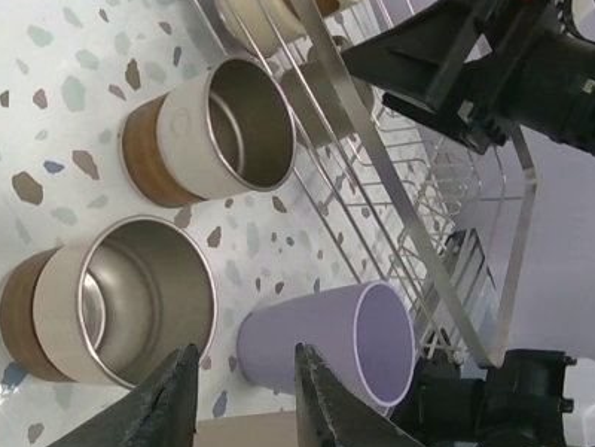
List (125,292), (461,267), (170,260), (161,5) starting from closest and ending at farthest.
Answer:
(170,260) → (125,292) → (161,5) → (461,267)

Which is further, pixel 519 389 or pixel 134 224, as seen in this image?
pixel 519 389

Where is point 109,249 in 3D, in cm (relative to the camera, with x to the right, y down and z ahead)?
(-9.7, 1.4, 29.7)

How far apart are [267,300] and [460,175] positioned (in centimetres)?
41.3

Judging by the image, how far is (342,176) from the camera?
1.840 feet

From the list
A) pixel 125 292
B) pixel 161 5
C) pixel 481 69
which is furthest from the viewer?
pixel 161 5

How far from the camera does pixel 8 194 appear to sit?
11.46 inches

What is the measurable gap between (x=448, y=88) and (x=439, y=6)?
1.93 inches

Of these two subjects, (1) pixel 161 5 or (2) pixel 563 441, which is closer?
(1) pixel 161 5

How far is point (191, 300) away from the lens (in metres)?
0.29

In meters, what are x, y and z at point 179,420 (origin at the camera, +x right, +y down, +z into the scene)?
(-0.023, 0.038, 0.110)

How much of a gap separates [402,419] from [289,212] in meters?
0.24

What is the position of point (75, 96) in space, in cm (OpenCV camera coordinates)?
(-12.9, -7.3, 33.4)

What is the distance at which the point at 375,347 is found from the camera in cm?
40.1

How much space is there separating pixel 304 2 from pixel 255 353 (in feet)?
0.74

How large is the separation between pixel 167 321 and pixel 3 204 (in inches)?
3.99

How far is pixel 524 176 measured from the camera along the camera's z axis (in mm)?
700

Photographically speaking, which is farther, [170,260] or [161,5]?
[161,5]

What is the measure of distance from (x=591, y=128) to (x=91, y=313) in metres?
0.30

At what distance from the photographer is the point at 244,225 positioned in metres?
0.43

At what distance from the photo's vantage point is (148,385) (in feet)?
0.36

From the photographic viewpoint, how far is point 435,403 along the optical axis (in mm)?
566

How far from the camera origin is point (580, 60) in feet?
1.09
